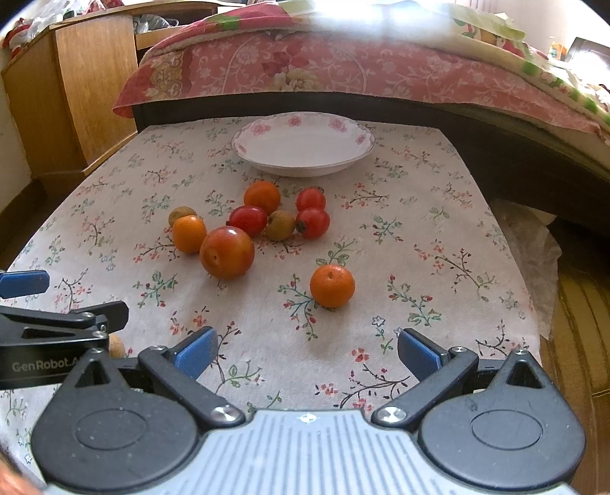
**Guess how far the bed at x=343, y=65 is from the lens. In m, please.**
Around 0.382 meters.

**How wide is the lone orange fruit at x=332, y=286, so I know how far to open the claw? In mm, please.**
Close to 32 millimeters.

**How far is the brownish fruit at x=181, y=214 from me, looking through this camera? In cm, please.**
I'd say 24.9 centimeters.

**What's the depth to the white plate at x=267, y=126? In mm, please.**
382 millimeters from the camera.

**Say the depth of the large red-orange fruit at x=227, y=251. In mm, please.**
The camera is 202 millimeters from the large red-orange fruit at x=227, y=251.

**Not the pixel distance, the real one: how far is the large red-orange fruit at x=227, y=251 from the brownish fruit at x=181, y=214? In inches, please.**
I get 3.4 inches.

